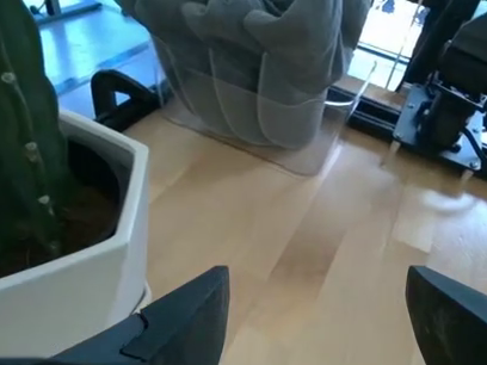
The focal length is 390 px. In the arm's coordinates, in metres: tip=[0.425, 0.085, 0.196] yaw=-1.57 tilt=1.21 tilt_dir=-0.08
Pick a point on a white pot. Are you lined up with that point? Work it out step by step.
White pot: pixel (36, 310)
Spot straight below the gripper: below the image
Offset right in the image ≈ -0.111 m
Offset up in the image ≈ 0.037 m
Image right, in the arm's axes = (cos(yaw), sin(yaw)) = (cos(-1.57), sin(-1.57)) = (0.001, -1.000)
Image up, in the arm's axes = (-sin(yaw), cos(yaw)) = (1.000, 0.001)
Move = offset right × image right + offset up × image up = -0.111 × (0.001, -1.000) + 0.037 × (1.000, 0.001) = (0.037, 0.111) m
Goal = tip + move = (0.425, 0.085) + (0.037, 0.111) = (0.462, 0.196) m
Length of the move = √(0.037² + 0.111²) = 0.117 m
Lined up (within 0.02 m)? 0.117 ≥ 0.02, so no
